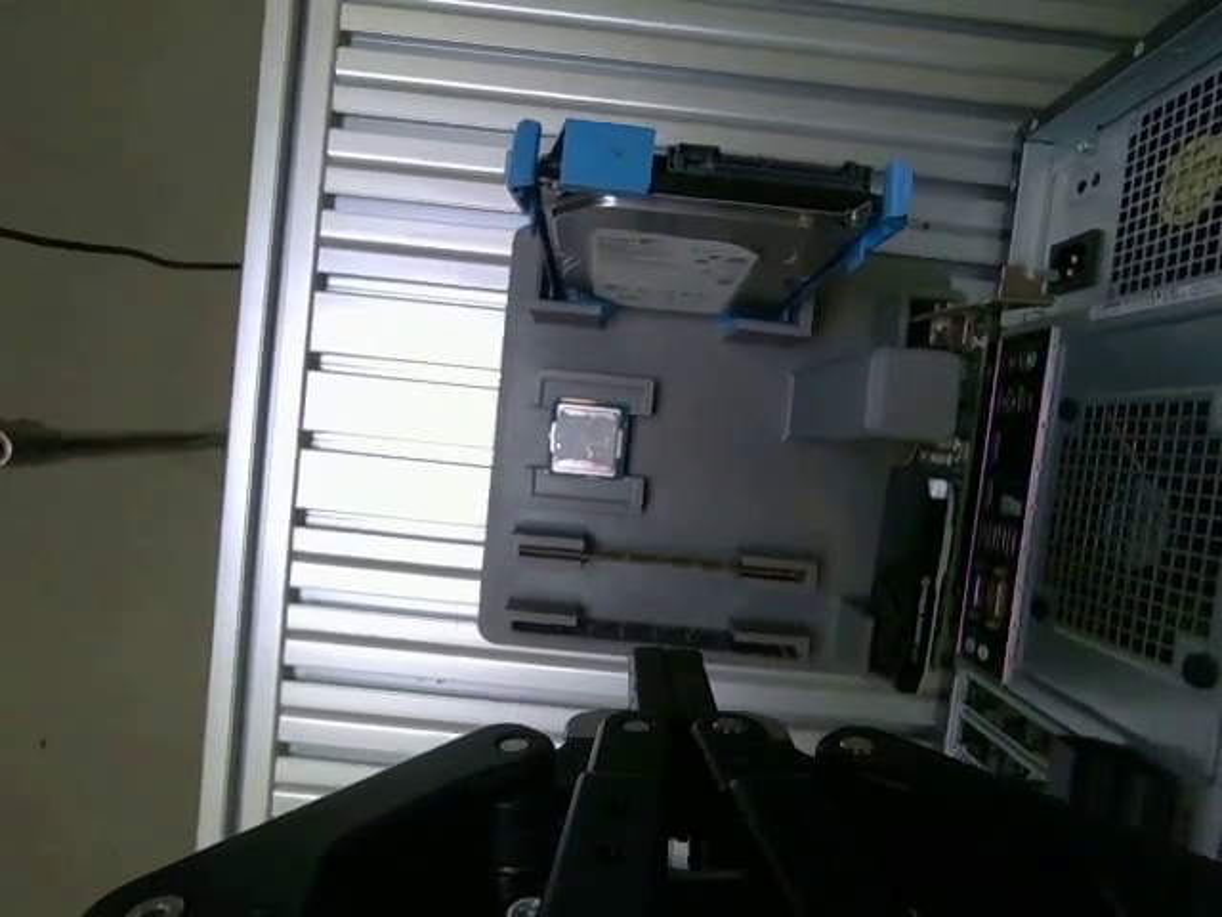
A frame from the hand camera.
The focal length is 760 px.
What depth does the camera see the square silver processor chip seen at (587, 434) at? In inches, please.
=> 14.1 inches
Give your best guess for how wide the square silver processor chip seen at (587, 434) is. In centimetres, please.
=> 3.5 centimetres
